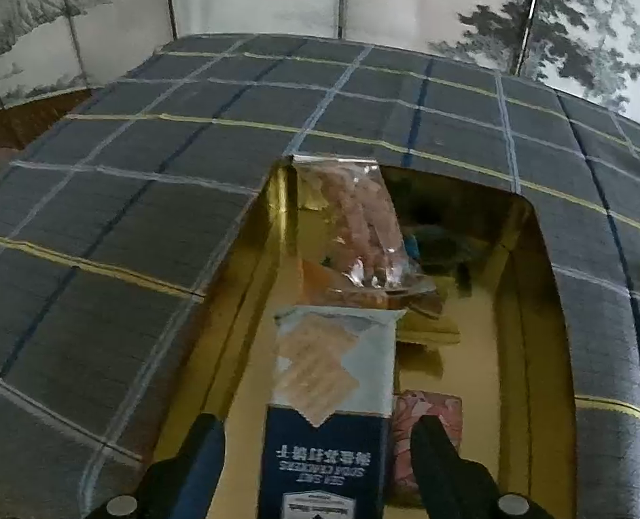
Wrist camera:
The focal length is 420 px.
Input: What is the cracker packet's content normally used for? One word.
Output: Eating
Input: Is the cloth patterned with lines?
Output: Yes, the cloth has a plaid pattern of crossing lines.
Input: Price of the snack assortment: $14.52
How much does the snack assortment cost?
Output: The snack assortment costs $14.52.
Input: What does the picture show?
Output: A gold-coloured tray holding several packaged snacks sits on a dark plaid cloth, with two black gripper fingers in the foreground.
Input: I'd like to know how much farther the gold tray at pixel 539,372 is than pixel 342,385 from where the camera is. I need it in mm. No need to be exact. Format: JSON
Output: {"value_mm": 27}
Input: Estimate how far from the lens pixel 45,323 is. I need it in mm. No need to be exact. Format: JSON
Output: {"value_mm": 241}
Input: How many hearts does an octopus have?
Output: Three hearts
